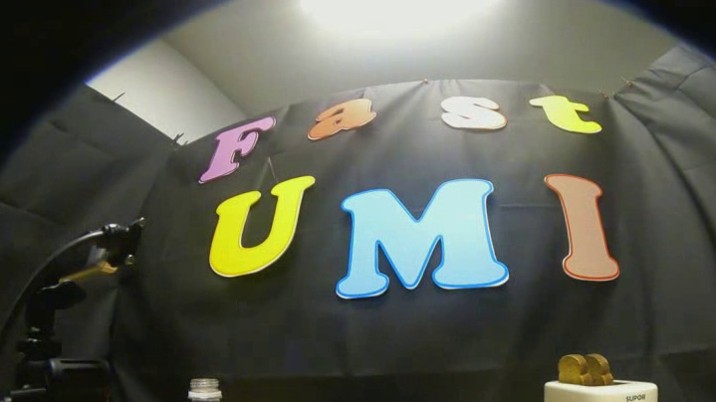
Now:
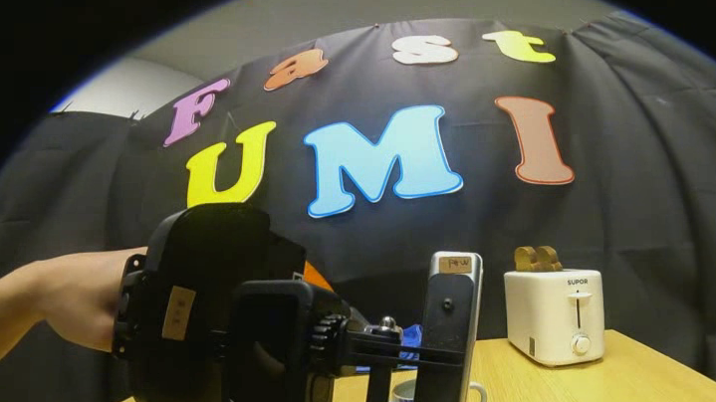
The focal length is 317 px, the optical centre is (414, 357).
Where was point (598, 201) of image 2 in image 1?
[642, 296]
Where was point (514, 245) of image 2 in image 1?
[557, 349]
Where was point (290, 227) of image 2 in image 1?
[314, 305]
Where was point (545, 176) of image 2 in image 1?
[591, 271]
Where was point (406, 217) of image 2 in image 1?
[444, 309]
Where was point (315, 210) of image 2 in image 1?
[344, 289]
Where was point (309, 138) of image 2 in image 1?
[347, 203]
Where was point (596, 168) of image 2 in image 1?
[641, 258]
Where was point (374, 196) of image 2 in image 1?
[411, 282]
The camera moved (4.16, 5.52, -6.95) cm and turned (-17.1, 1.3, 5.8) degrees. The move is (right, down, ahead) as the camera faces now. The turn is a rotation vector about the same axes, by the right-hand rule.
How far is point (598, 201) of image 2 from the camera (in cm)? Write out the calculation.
Match in image 1: (642, 296)
Lens distortion: too large to triangulate
Estimated depth ~ 58.1 cm
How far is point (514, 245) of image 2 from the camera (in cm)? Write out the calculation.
Match in image 1: (557, 349)
Lens distortion: too large to triangulate
Estimated depth ~ 63.5 cm
